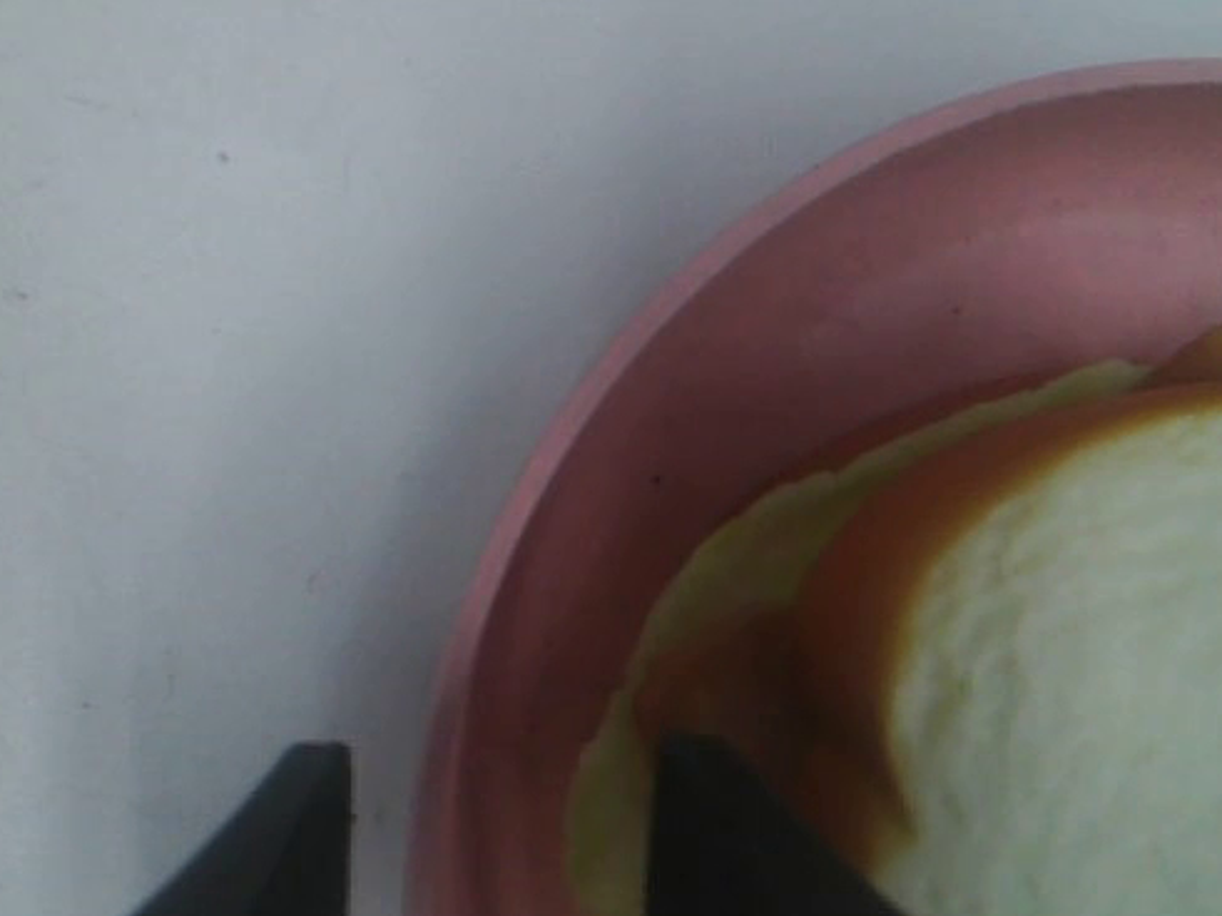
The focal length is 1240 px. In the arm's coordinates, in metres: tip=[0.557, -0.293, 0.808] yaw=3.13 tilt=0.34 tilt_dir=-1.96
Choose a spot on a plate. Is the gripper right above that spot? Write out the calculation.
Plate: pixel (523, 581)
Where the gripper would land: (465, 755)
Gap right in the image ≈ 0.008 m
Gap up in the image ≈ 0.020 m
Image right, in the arm's axes = (cos(yaw), sin(yaw)) = (cos(3.13), sin(3.13)) = (-1.000, 0.012)
Image up, in the arm's axes = (-sin(yaw), cos(yaw)) = (-0.012, -1.000)
Move = gap right × image right + gap up × image up = 0.008 × (-1.000, 0.012) + 0.020 × (-0.012, -1.000) = (-0.008, -0.020) m
Target = tip + move = (0.557, -0.293) + (-0.008, -0.020) = (0.549, -0.313) m
Length of the move = √((-0.008)² + (-0.020)²) = 0.022 m
Lined up (within 0.02 m)? 0.022 ≥ 0.02, so no
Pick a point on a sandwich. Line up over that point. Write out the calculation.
Sandwich: pixel (1098, 703)
Where the gripper would land: (465, 755)
Gap right in the image ≈ 0.066 m
Gap up in the image ≈ 0.010 m
Image right, in the arm's axes = (cos(yaw), sin(yaw)) = (cos(3.13), sin(3.13)) = (-1.000, 0.012)
Image up, in the arm's axes = (-sin(yaw), cos(yaw)) = (-0.012, -1.000)
Move = gap right × image right + gap up × image up = 0.066 × (-1.000, 0.012) + 0.010 × (-0.012, -1.000) = (-0.066, -0.009) m
Target = tip + move = (0.557, -0.293) + (-0.066, -0.009) = (0.491, -0.302) m
Length of the move = √((-0.066)² + (-0.009)²) = 0.067 m
Lined up already (within 0.02 m)? 0.067 ≥ 0.02, so no
